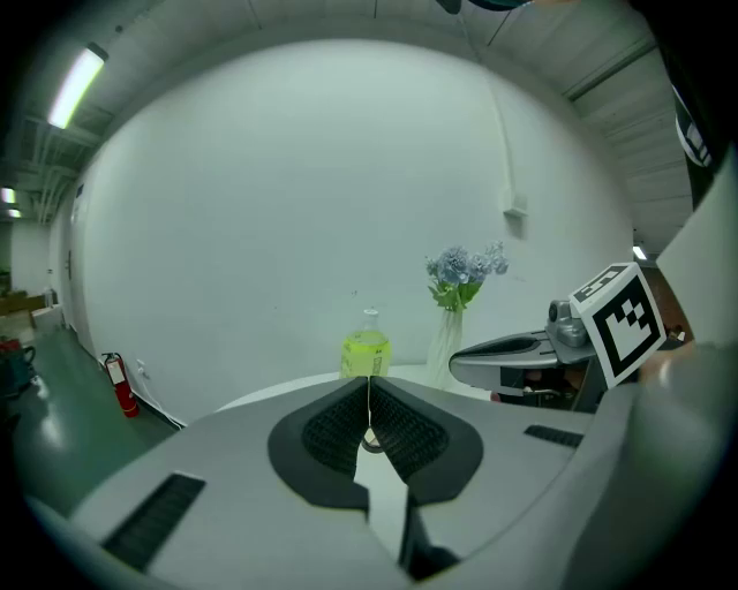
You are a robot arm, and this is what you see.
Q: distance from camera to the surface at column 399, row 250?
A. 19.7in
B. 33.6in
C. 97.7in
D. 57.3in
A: A. 19.7in
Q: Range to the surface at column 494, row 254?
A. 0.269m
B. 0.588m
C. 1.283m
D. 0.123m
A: A. 0.269m
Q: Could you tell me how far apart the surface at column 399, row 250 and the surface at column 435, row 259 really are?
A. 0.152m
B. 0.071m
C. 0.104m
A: A. 0.152m
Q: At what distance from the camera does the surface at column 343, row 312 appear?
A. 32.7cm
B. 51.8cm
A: B. 51.8cm
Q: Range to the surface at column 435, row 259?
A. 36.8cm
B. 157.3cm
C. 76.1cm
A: A. 36.8cm
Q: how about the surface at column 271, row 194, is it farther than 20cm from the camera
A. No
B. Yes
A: B. Yes
